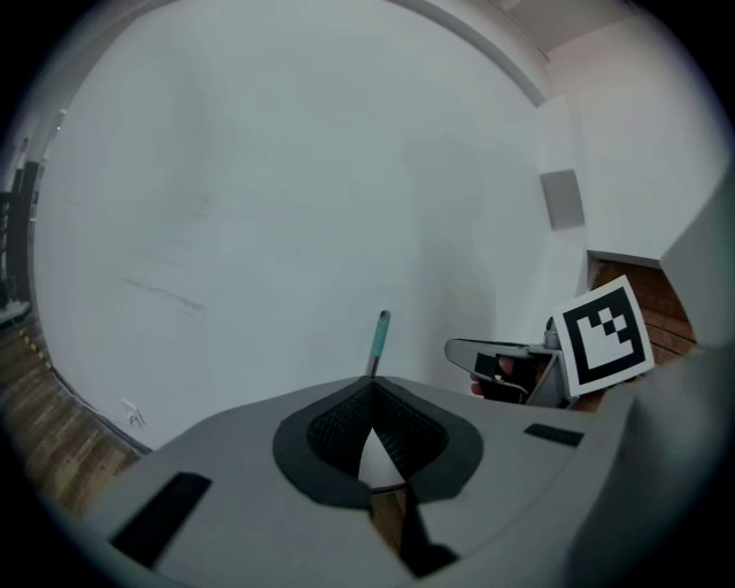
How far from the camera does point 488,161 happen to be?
355 mm

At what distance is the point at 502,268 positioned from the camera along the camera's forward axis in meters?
0.438

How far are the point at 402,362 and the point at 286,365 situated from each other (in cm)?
27.3

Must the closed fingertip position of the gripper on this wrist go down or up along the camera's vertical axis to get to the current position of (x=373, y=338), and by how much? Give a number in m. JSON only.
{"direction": "down", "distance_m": 0.048}

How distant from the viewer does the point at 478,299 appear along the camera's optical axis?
0.433 m

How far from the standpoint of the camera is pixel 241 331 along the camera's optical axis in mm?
301

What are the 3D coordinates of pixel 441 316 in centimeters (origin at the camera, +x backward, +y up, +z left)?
(-41.2, -6.0, -18.2)

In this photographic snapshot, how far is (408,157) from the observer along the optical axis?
0.308m

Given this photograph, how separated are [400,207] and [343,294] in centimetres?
21.1

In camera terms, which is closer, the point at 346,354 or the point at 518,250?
the point at 346,354

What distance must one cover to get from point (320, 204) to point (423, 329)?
1.151 ft

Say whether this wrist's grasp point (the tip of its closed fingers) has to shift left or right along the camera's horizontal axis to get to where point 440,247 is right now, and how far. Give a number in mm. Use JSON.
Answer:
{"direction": "right", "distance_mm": 155}

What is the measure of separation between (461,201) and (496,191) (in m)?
0.154

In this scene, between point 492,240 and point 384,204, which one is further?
point 492,240

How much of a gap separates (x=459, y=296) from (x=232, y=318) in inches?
20.51

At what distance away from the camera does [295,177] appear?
0.267m

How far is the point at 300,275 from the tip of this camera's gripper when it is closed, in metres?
0.256

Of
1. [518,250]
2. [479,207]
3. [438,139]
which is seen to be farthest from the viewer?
[518,250]

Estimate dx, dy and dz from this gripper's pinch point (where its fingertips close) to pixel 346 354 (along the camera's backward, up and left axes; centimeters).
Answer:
(-25.8, -8.3, 5.7)

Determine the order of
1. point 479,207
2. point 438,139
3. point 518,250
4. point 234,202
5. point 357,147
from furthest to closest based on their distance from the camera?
point 518,250 → point 479,207 → point 438,139 → point 357,147 → point 234,202

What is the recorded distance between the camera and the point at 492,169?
36.2 centimetres

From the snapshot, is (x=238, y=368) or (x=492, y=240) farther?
(x=492, y=240)

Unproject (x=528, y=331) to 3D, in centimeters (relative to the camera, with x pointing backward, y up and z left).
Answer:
(-55.9, -16.1, -66.5)

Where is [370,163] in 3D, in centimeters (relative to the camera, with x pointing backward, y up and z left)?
(-29.4, 25.3, -0.4)

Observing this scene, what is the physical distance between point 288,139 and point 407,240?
309mm

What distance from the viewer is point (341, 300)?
1.115 ft

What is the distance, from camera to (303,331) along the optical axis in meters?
0.334
